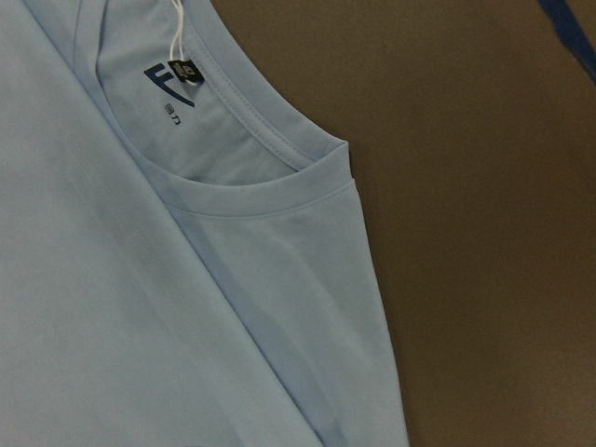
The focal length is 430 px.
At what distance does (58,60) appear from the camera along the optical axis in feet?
0.824

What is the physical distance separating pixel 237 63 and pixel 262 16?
0.090ft

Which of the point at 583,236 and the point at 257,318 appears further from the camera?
the point at 257,318

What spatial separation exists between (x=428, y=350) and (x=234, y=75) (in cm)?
17.4

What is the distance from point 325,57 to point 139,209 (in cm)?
13.1

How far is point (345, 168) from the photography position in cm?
22.0

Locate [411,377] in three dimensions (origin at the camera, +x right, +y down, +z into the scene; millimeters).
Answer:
(57, 79, 219)

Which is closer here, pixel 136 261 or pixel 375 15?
pixel 375 15

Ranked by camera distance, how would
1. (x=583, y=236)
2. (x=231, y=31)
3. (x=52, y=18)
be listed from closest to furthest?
(x=583, y=236)
(x=231, y=31)
(x=52, y=18)

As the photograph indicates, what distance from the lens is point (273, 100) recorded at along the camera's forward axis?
0.226 meters

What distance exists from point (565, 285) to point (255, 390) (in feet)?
0.540

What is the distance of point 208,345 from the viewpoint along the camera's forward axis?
23.9 centimetres

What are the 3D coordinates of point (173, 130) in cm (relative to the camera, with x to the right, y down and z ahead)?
(-7.0, -5.1, 23.9)

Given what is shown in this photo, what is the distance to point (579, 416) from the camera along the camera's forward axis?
0.665 feet

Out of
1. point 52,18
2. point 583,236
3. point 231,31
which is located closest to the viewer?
point 583,236

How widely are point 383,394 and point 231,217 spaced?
121mm

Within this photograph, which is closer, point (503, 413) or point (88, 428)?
point (503, 413)

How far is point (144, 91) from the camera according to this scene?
241mm

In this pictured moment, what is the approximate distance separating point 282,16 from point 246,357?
18.1 centimetres

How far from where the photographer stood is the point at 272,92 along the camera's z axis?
226 millimetres

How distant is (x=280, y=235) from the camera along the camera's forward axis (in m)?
0.228

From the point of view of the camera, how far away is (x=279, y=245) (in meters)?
0.228

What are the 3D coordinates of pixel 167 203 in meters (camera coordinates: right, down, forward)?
(-0.073, -0.010, 0.240)
